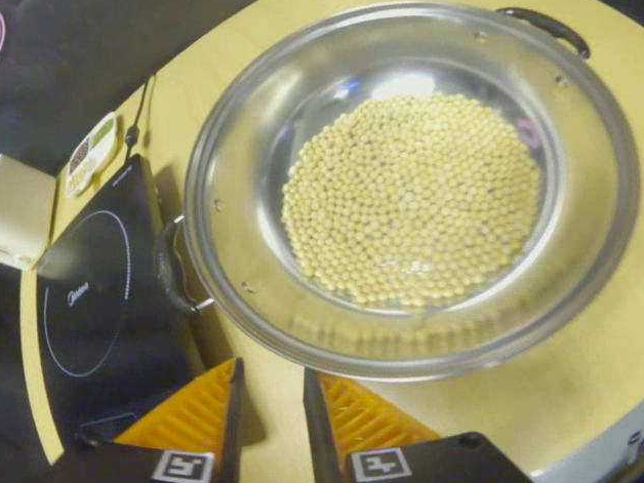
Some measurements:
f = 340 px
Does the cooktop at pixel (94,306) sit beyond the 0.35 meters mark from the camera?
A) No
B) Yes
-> A) No
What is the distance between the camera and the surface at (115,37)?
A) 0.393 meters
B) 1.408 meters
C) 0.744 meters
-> A) 0.393 meters
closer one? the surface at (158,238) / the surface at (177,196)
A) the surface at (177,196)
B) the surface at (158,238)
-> B) the surface at (158,238)
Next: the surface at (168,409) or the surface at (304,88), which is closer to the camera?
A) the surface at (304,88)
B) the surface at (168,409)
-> B) the surface at (168,409)
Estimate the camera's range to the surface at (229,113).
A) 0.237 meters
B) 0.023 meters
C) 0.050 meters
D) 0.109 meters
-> A) 0.237 meters
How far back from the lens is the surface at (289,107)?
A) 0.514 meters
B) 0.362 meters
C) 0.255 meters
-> C) 0.255 meters
